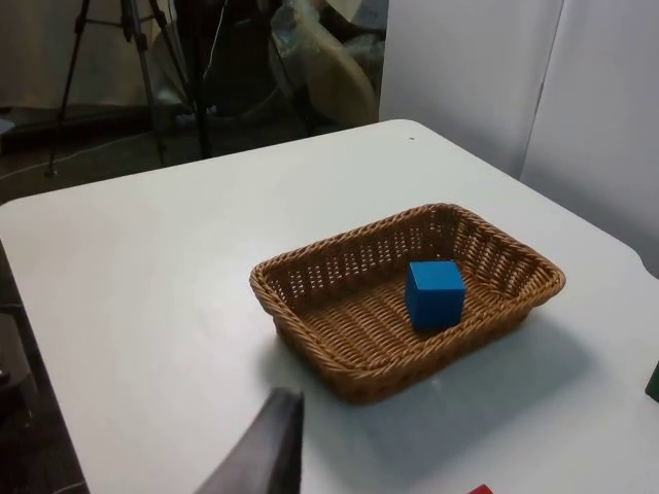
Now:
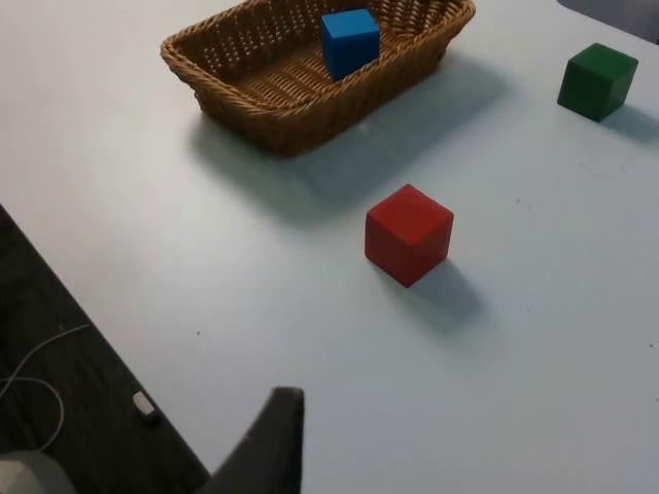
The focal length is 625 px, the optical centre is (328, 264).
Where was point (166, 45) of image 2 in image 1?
[256, 273]
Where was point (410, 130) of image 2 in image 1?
[486, 395]
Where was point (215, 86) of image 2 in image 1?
[296, 329]
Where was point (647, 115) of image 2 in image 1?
out of view
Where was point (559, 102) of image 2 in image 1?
[649, 392]
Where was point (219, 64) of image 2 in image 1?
[302, 290]
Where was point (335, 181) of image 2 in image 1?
[401, 444]
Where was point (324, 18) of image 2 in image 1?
[412, 265]
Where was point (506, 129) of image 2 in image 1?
[588, 413]
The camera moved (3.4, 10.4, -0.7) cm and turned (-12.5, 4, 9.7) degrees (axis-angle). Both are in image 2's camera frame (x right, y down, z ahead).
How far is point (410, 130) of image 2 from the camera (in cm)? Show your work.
Same point in image 1: (486, 395)
Lens distortion: small
Corrected for the turn = (486, 395) rotated by (12.5, -4, -9.7) degrees = (446, 233)
Shift in y = 233 - 130 = 103 px
Pixels from centre = 233 - 264 = -31 px
Depth = (focal length * move down - pixels from centre * move ahead) / shift = (625 * 10.4 - (-31) * (-0.7)) / 103 = (6500 - 21.7) / 103 = 6478.3 / 103 = 62.9 cm
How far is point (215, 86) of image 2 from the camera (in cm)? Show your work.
Same point in image 1: (296, 329)
Lens distortion: small
Corrected for the turn = (296, 329) rotated by (12.5, -4, -9.7) degrees = (252, 201)
Shift in y = 201 - 86 = 115 px
Pixels from centre = 201 - 264 = -63 px
Depth = (focal length * move down - pixels from centre * move ahead) / shift = (625 * 10.4 - (-63) * (-0.7)) / 115 = (6500 - 44.1) / 115 = 6455.9 / 115 = 56.1 cm
